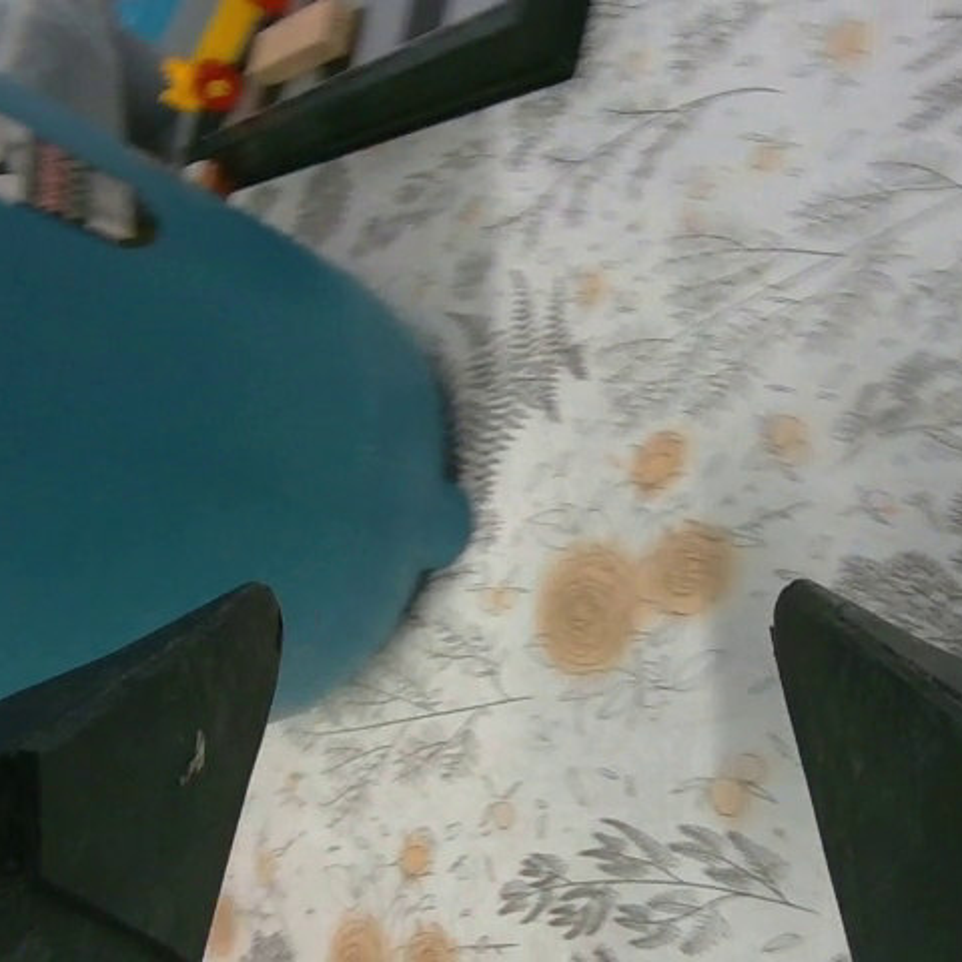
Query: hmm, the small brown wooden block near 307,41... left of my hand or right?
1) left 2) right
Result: 1)
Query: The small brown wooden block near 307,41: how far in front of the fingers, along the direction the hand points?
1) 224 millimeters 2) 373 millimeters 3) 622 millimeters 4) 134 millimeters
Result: 2)
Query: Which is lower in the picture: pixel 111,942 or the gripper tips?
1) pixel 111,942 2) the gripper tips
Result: 1)
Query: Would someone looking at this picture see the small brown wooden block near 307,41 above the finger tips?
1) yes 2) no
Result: 1)
